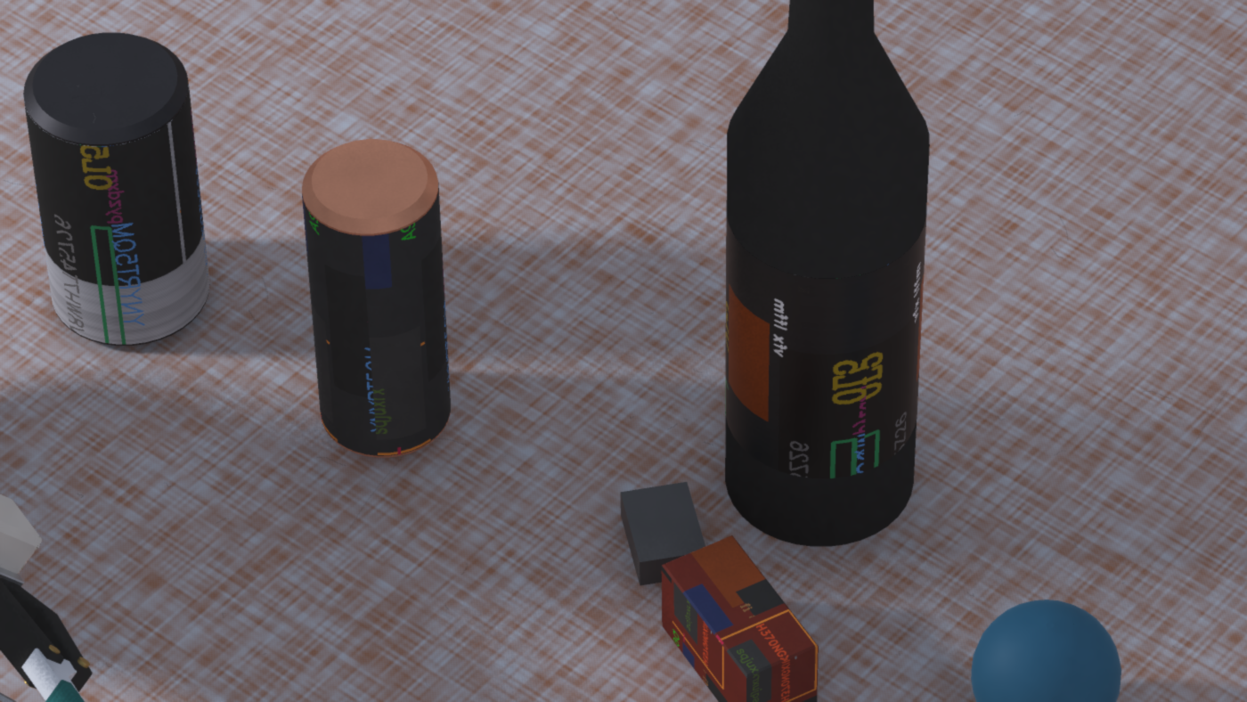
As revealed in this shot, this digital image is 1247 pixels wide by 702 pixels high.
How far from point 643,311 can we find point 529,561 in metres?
0.146

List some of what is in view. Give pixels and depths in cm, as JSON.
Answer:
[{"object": "block", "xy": [659, 527], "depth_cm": 186.4}, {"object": "can", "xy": [118, 188], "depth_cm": 188.8}]

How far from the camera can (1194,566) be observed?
73.44 inches

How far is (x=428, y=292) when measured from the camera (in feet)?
6.083

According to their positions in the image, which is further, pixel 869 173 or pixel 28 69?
pixel 28 69

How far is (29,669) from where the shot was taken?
5.567 feet

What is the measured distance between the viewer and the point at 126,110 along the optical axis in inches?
73.94

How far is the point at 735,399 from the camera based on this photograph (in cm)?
184.6

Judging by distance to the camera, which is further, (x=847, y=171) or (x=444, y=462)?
(x=444, y=462)

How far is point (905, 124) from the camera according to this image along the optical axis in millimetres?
1747

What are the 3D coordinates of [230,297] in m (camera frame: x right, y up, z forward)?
(-0.164, 0.023, 1.977)

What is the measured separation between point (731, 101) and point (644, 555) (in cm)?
28.0

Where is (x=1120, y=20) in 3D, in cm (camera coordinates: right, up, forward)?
(22.0, 14.6, 209.0)

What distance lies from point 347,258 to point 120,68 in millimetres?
140

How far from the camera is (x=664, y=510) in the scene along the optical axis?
1.871 meters

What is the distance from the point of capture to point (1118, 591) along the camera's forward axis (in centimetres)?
185.6

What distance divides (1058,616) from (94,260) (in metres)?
0.426

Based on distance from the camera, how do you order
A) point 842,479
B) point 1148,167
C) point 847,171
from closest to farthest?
point 847,171, point 842,479, point 1148,167
